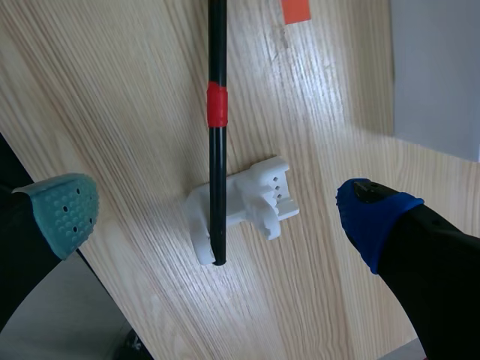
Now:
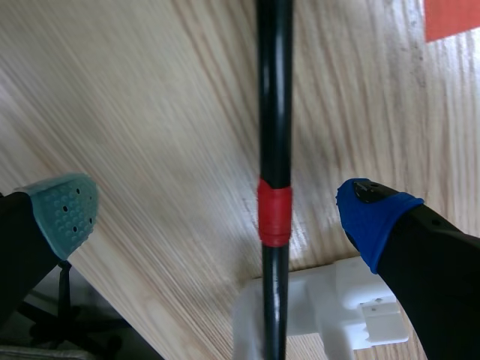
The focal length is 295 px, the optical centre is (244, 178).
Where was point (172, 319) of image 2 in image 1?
[126, 242]
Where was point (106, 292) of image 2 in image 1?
hidden
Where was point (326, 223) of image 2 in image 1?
[244, 136]
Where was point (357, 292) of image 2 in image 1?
[267, 173]
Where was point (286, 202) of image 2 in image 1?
[225, 98]
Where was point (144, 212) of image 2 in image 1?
[117, 130]
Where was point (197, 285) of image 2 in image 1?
[152, 200]
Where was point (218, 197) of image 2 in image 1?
[174, 116]
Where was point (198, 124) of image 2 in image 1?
[165, 60]
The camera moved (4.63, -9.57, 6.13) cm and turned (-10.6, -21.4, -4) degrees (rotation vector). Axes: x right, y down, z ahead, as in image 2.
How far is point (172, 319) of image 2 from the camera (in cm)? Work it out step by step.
In image 1: (126, 242)
Lens distortion: small
Corrected for the turn = (126, 242) rotated by (10.6, 21.4, 4) degrees = (241, 179)
Shift in y = 179 − 319 = -140 px
Pixels from centre = 179 − 178 = 1 px
Depth = (focal length × move down − pixels from centre × move ahead) / shift = (295 × (-9.57) − 1 × 6.13) / (-140) = (-2823.15 − 6.13) / (-140) = -2829.28 / (-140) = 20.2 cm
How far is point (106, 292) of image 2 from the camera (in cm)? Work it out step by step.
In image 1: hidden, so can't triangulate
Depth ≈ 18.8 cm
